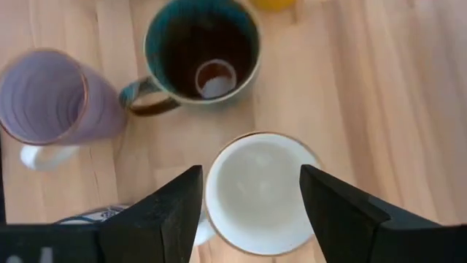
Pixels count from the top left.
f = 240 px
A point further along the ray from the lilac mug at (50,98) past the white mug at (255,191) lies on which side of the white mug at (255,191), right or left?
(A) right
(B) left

A

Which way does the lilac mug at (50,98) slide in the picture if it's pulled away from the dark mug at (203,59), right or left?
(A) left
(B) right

A

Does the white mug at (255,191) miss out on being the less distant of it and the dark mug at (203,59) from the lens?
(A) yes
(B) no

B

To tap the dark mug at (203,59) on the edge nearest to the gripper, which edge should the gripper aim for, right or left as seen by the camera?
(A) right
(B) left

A

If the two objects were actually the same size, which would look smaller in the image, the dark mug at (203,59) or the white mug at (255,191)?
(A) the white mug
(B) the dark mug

B

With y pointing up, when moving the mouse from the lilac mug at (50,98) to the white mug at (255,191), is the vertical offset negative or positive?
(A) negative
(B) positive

A

